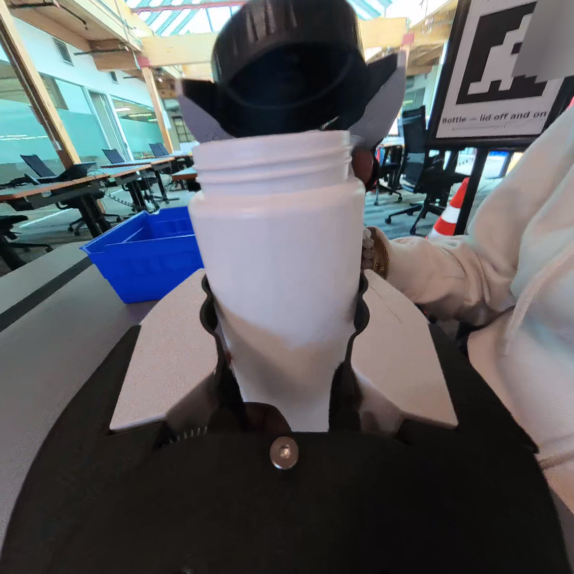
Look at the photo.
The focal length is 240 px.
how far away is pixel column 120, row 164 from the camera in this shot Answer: 379.1 centimeters.
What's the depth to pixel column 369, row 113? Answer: 11.2 centimeters.
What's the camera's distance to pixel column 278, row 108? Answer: 10.5 centimeters.
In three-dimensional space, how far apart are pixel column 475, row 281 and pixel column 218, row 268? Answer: 33.3 centimeters.
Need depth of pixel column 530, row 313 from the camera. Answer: 21.1 centimeters.
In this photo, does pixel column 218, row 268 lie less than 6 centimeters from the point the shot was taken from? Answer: No.
